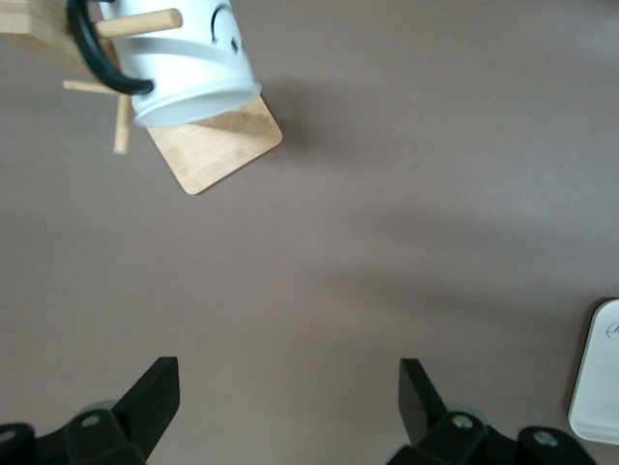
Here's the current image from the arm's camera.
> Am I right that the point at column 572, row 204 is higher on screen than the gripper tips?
Yes.
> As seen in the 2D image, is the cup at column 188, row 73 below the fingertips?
No.
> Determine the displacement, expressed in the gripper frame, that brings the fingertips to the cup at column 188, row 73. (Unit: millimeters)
71 millimeters left, 161 millimeters up and 93 millimeters forward, gripper frame.
